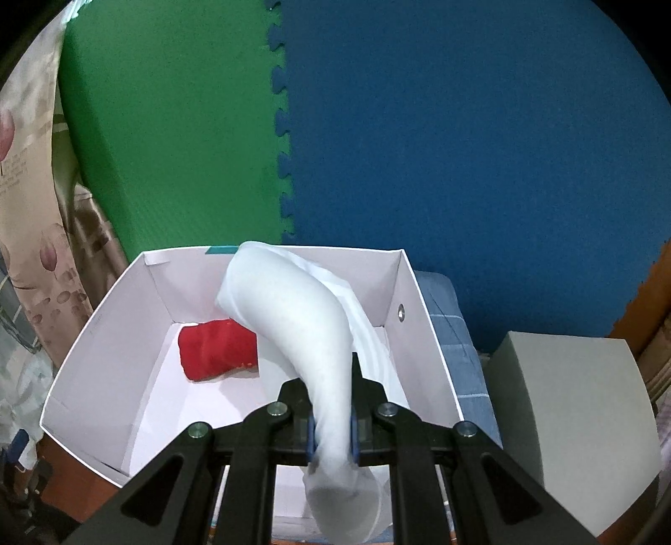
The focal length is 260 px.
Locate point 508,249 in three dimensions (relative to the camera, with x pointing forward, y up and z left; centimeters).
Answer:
(38.4, 7.4, -32.3)

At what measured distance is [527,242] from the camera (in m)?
0.36

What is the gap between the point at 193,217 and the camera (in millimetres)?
461

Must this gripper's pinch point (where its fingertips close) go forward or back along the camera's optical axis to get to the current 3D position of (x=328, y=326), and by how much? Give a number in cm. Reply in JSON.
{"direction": "back", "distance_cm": 3.1}

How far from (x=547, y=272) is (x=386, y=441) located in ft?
1.77

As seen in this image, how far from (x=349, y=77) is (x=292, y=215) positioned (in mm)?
252

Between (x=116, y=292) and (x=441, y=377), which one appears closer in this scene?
(x=441, y=377)

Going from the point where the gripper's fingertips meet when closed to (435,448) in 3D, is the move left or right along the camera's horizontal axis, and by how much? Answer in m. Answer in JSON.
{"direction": "right", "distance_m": 0.030}

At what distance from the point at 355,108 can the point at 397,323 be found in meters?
0.29

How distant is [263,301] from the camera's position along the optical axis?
0.341 feet

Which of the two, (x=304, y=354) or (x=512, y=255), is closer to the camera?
(x=304, y=354)

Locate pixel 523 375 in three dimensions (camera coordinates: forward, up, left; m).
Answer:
(0.287, -0.126, -0.285)

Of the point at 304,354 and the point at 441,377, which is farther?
the point at 441,377

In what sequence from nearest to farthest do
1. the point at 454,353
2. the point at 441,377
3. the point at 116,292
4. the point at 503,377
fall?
the point at 441,377 < the point at 116,292 < the point at 454,353 < the point at 503,377

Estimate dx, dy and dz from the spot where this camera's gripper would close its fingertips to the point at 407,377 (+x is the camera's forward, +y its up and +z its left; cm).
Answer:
(9.3, -4.5, -7.0)

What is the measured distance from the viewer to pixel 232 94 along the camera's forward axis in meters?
0.30

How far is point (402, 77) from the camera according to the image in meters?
0.25

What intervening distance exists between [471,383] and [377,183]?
0.31m

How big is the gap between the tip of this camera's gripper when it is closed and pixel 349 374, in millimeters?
39

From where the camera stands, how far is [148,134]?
349 mm

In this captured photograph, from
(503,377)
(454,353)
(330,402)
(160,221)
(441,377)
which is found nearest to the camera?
(330,402)

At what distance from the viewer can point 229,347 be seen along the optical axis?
0.742 feet

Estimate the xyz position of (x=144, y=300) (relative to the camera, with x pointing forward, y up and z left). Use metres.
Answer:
(0.241, -0.012, 0.214)

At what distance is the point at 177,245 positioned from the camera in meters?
0.51

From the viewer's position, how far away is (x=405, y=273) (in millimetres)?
233

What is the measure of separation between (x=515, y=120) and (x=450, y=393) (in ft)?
1.25

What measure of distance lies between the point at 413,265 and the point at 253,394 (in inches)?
13.54
